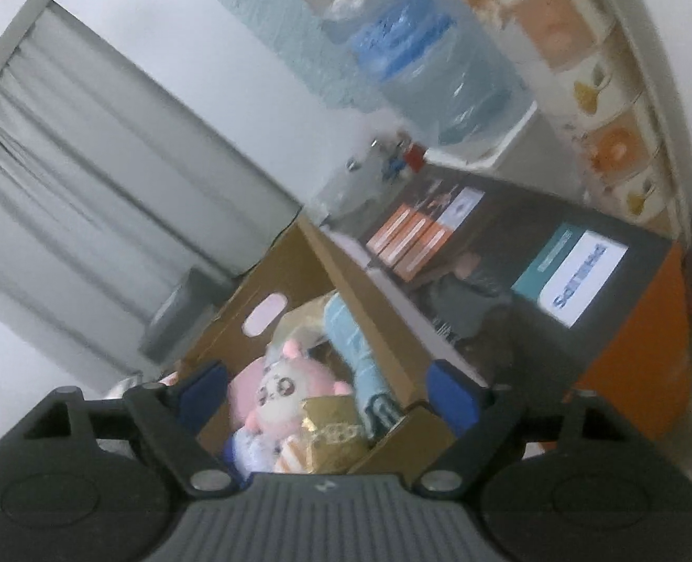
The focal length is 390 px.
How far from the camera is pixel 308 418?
324 mm

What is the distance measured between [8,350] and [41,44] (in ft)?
7.720

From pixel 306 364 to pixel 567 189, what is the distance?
0.682 metres

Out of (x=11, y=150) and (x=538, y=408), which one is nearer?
(x=538, y=408)

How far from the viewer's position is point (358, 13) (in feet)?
1.755

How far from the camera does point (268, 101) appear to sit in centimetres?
194.0

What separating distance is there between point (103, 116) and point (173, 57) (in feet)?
2.146

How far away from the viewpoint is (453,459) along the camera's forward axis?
65 mm

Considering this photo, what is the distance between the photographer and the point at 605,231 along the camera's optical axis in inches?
13.10

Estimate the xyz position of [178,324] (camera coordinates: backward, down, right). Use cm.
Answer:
(-202.4, 24.6, -93.0)

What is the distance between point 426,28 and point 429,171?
0.265 m

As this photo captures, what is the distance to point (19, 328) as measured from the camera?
7.515ft

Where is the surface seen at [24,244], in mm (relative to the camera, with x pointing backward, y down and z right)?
(-2168, -274, -2387)

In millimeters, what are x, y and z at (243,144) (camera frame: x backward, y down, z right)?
(-2041, -764, -566)

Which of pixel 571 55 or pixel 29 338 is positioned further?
pixel 29 338

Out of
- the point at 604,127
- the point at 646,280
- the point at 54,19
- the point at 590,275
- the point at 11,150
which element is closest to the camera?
the point at 646,280

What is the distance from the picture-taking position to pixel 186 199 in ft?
7.615

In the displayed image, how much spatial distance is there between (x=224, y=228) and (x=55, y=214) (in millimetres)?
1272

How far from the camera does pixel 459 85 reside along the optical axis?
627 millimetres

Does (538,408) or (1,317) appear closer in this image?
(538,408)

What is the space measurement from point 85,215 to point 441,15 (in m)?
2.531

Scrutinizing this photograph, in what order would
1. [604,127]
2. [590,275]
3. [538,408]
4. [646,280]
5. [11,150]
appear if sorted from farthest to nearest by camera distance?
[11,150], [604,127], [590,275], [646,280], [538,408]

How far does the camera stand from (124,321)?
2577 millimetres
